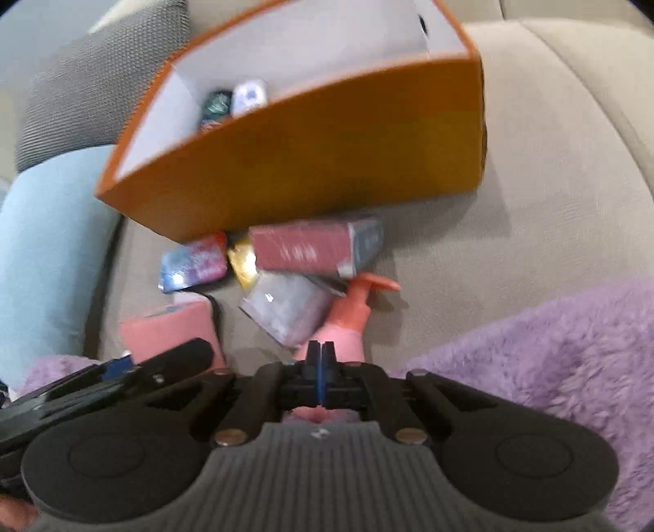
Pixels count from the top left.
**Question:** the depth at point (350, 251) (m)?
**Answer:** 0.145 m

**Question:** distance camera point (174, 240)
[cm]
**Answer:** 26.5 cm

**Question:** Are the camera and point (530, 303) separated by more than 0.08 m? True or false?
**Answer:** True

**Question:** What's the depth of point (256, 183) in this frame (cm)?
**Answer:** 18.4 cm

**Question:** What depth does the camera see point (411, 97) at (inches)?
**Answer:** 4.6 in

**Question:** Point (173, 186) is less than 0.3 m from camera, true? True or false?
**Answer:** True

